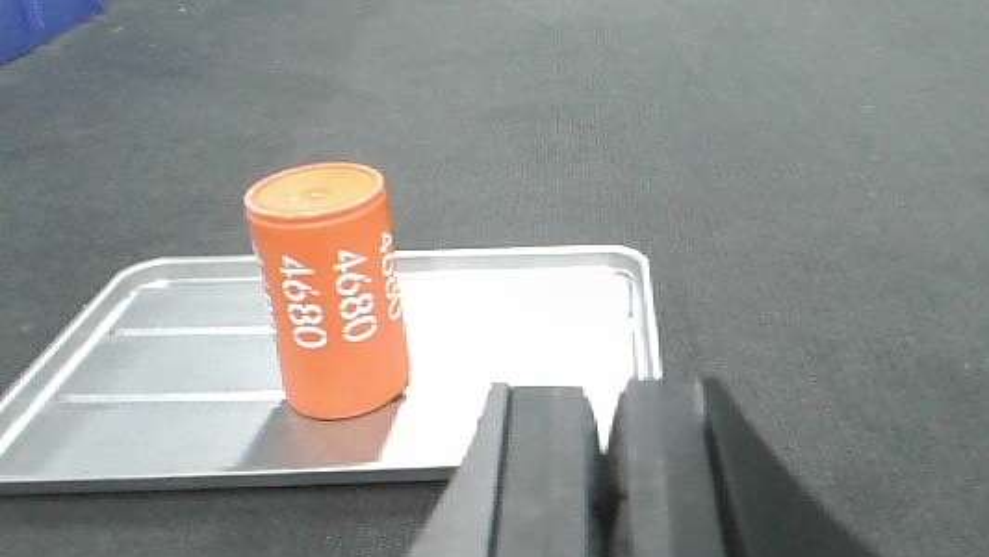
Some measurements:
Which direction, right or left, would you tug the orange bottle seen at (320, 218) to get it farther from the middle of the image?
left

If you cut the picture in two and binned the half with the tray seen at (154, 394), which half, left or right, did you bin?
left

